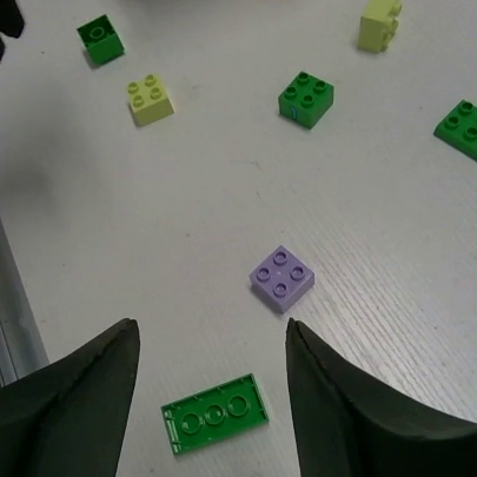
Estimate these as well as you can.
Query: In the picture, if the long green lego seen at 211,415 slid a little to the left, would the sideways gap between the long green lego seen at 211,415 and the dark green lego seen at 305,99 widen?
Result: Yes.
Query: Would pushing the dark green lego seen at 305,99 away from the long green lego seen at 211,415 send it rightward in this image?
Result: Yes.
